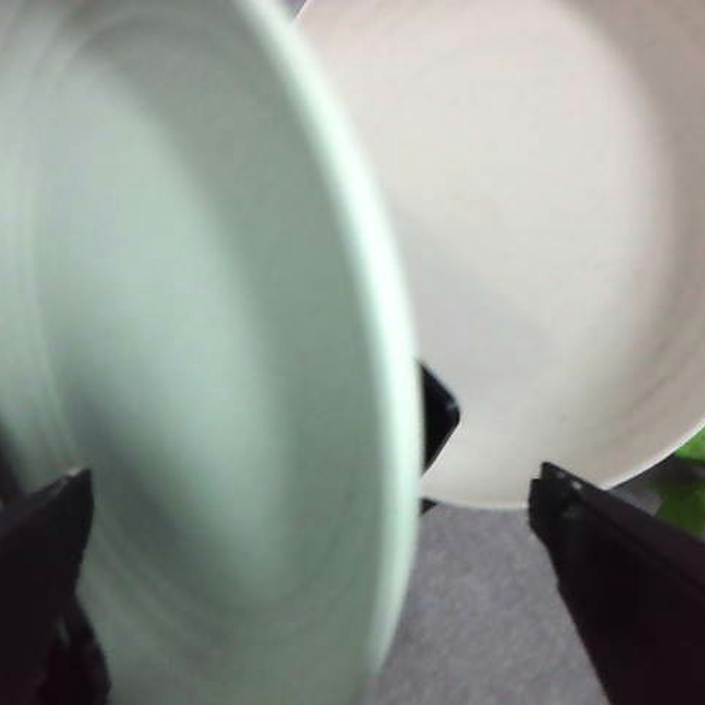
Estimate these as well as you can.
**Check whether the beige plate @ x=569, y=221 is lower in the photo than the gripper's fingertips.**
No.

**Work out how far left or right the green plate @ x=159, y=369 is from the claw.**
It comes to 38 millimeters left.

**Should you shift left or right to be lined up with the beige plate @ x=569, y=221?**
It's right for the beige plate @ x=569, y=221.

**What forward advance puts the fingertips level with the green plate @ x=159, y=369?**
About 35 millimeters.

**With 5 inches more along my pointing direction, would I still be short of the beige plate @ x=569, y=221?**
No

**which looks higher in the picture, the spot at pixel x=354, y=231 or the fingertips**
In the picture, the spot at pixel x=354, y=231 appears higher than the fingertips.

